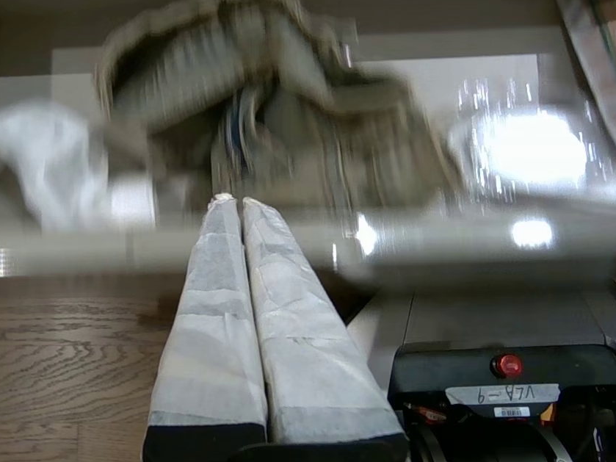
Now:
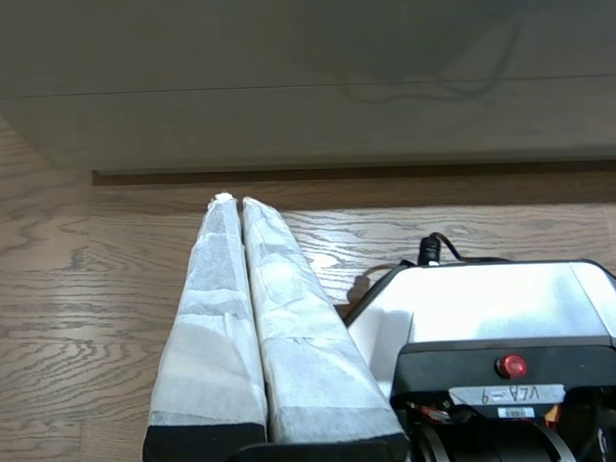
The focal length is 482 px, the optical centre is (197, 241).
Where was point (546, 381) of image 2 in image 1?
[542, 380]
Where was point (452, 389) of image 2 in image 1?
[448, 389]
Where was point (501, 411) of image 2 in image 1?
[497, 411]
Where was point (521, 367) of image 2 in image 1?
[517, 367]
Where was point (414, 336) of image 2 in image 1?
[411, 337]
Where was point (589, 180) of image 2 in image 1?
hidden
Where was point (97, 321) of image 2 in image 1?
[94, 322]
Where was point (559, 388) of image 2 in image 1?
[554, 387]
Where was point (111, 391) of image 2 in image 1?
[109, 393]
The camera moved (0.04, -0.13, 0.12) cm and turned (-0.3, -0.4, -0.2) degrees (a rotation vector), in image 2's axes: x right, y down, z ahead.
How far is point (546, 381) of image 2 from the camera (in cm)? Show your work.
Match in image 1: (542, 380)
Lens distortion: small
Without the rotation = (542, 380) rotated by (0.3, 0.4, 0.2) degrees = (546, 379)
Shift in y = 379 − 381 = -2 px, too small to triangulate
Depth by eye ≈ 55.6 cm
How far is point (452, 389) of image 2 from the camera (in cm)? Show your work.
Match in image 1: (448, 389)
Lens distortion: small
Without the rotation = (448, 389) rotated by (0.3, 0.4, 0.2) degrees = (451, 388)
Shift in x = 451 − 452 = -1 px, too small to triangulate
Depth by eye ≈ 56.0 cm
